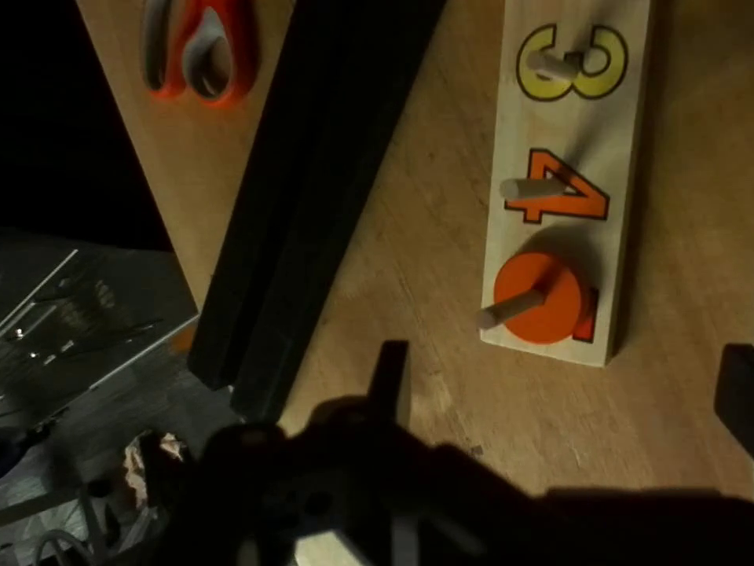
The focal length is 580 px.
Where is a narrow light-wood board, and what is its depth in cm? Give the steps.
Pixel: (522, 130)
Edge pixels: (491, 172), (632, 184)
Span in pixels = sqrt((632 - 491)^2 + (184 - 172)^2) = 142 px
Real span: about 5.5 cm
Distance from the camera = focal length * real span / span in pixels = 580 * 5.5 / 142 = 22.5 cm
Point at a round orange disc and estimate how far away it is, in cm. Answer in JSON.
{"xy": [538, 310], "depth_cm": 21.9}
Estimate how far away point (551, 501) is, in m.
0.096
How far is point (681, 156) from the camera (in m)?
0.204
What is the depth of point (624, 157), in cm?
20.3
